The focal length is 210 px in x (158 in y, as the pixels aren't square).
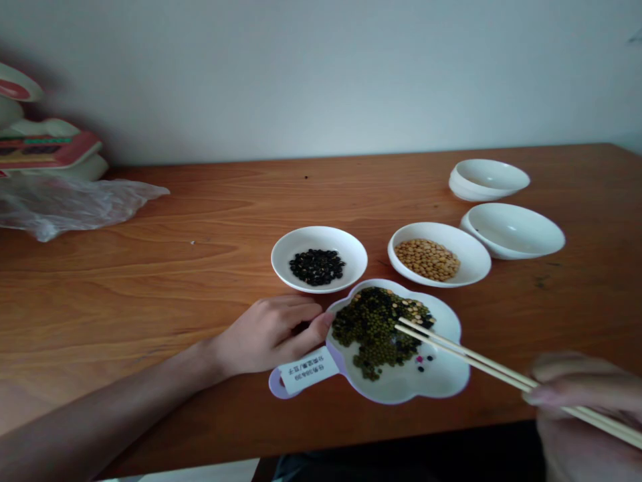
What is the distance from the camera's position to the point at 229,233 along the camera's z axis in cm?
33.7

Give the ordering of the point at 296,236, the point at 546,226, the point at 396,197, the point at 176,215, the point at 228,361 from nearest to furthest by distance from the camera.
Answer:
the point at 228,361
the point at 296,236
the point at 546,226
the point at 176,215
the point at 396,197

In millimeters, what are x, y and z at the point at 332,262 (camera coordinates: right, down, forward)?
(16, 41, 300)

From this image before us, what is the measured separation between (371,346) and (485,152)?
2.182ft

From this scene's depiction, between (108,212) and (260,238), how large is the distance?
265 millimetres

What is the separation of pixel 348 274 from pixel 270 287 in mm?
109

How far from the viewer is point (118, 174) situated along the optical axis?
1.369ft

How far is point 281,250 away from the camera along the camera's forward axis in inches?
10.56

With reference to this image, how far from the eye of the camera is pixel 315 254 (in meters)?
0.302

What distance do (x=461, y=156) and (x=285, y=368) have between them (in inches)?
26.07

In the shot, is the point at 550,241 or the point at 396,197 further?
the point at 396,197

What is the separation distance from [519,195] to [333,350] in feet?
1.678

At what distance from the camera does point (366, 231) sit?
35.1cm

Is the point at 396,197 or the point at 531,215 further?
the point at 396,197

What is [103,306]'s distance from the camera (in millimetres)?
252

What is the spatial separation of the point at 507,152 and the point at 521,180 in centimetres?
26.8

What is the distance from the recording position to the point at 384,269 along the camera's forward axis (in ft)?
1.015

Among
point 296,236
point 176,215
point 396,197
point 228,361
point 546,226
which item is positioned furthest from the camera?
point 396,197

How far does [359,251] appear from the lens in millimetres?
267

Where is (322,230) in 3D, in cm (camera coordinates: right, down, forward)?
(0.0, -1.9, 27.9)

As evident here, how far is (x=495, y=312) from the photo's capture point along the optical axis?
27.5 centimetres

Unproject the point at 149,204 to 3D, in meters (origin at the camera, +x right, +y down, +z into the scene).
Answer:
(-0.324, -0.091, 0.371)

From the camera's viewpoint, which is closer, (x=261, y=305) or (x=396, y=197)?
(x=261, y=305)
